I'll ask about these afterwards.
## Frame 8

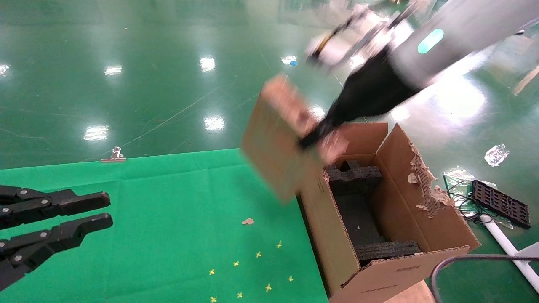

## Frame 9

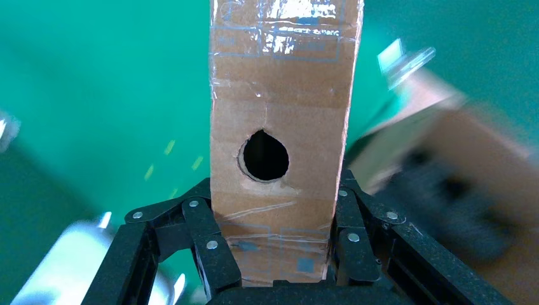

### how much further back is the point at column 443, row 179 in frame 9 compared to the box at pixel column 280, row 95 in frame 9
Behind the box at pixel column 280, row 95 in frame 9, at a greater camera distance, sits the point at column 443, row 179 in frame 9, by 36.2 cm.

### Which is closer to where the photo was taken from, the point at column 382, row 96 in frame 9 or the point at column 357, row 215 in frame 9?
Looking at the point at column 382, row 96 in frame 9 and the point at column 357, row 215 in frame 9, what sits nearer the lens is the point at column 357, row 215 in frame 9.

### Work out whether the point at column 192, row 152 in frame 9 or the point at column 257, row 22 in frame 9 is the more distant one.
Of the point at column 192, row 152 in frame 9 and the point at column 257, row 22 in frame 9, the one farther from the camera is the point at column 192, row 152 in frame 9.

